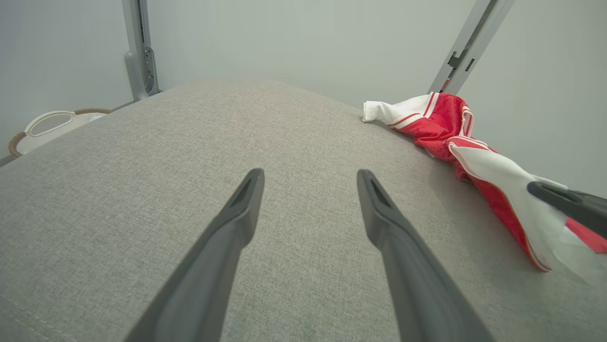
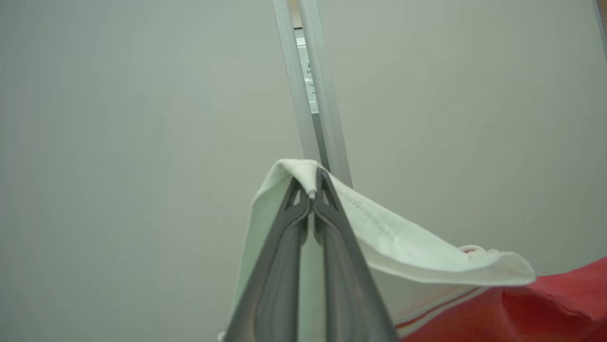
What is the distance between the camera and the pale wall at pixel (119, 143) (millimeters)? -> 347
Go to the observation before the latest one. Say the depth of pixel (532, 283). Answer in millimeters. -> 212
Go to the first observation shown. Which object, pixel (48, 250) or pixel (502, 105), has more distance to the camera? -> pixel (502, 105)
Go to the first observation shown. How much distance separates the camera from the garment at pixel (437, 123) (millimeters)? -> 367
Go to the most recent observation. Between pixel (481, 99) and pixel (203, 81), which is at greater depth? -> pixel (481, 99)
